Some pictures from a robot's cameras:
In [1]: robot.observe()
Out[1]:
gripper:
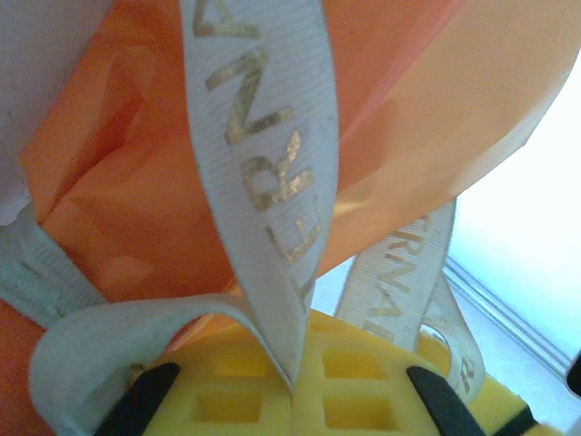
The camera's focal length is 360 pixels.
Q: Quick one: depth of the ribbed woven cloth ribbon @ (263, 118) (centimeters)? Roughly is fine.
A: 5
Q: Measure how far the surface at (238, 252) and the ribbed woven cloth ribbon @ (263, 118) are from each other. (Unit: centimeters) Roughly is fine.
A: 2
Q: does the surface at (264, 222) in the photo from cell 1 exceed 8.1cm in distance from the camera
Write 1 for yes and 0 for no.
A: 0
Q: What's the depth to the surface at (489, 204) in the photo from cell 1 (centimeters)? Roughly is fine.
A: 55
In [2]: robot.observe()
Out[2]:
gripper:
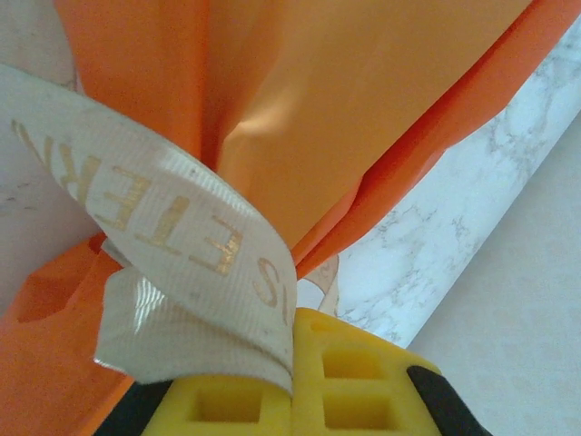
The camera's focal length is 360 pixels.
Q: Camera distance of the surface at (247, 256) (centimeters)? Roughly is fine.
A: 7
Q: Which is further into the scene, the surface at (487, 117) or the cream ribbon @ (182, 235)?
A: surface at (487, 117)
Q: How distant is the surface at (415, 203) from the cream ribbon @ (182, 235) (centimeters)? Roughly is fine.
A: 27
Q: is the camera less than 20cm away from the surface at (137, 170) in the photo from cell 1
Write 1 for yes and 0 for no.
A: 1
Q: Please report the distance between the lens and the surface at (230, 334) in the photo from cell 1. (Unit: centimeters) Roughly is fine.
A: 8
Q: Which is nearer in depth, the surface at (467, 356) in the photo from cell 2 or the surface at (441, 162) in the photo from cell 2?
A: surface at (441, 162) in the photo from cell 2
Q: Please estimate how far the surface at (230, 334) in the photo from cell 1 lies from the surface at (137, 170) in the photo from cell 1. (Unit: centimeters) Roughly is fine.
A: 4
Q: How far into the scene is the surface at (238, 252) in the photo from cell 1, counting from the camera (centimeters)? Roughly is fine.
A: 6
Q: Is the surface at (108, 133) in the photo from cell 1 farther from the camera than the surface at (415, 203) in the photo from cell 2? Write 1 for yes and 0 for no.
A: 0
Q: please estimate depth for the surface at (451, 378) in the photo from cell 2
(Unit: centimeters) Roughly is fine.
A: 59
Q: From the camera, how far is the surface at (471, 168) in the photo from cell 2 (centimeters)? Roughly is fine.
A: 34
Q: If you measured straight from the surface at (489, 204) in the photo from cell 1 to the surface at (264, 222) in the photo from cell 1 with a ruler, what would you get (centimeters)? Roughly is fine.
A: 58
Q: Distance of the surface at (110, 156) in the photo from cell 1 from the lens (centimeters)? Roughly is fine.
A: 7
